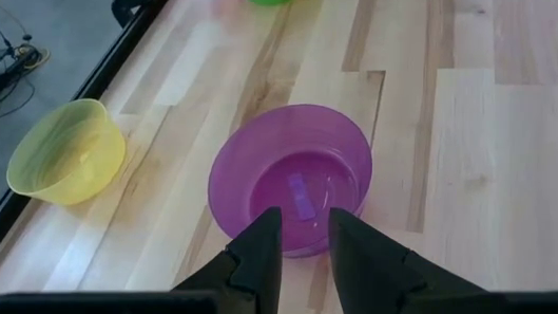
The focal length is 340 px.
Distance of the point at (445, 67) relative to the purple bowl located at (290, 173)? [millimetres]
~171 mm.
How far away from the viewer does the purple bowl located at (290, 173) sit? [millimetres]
~292 mm.
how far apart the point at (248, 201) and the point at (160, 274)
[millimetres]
~94 mm.
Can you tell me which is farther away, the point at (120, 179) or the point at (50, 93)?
The point at (50, 93).
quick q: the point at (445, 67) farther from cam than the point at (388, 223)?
Yes.
